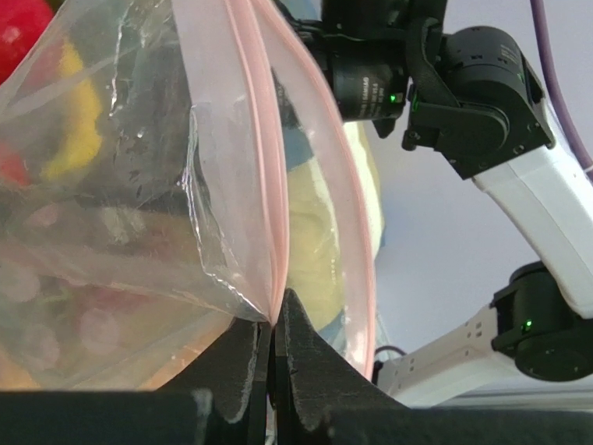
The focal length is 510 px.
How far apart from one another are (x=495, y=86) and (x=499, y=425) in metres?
0.287

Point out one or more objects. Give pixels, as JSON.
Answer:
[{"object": "zipper", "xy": [269, 127]}]

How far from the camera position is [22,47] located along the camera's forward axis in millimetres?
370

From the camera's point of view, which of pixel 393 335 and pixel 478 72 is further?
pixel 393 335

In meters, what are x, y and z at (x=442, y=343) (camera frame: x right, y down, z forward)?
(0.158, 0.131, 0.550)

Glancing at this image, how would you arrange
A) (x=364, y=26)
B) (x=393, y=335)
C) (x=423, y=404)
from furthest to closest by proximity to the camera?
1. (x=393, y=335)
2. (x=423, y=404)
3. (x=364, y=26)

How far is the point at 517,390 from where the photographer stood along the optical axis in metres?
0.915

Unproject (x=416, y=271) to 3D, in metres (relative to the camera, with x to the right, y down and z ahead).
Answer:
(0.201, 0.083, 0.859)

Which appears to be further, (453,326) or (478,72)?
(453,326)

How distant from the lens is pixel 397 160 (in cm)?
77.1

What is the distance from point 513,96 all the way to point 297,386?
26.1cm

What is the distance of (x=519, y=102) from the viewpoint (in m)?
0.291

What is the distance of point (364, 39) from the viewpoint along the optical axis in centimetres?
29.4

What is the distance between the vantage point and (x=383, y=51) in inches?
11.85

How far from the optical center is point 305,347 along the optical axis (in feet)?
0.322

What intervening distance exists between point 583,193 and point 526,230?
0.043 meters

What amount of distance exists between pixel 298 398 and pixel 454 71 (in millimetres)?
267

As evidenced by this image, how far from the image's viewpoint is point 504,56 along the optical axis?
0.307m
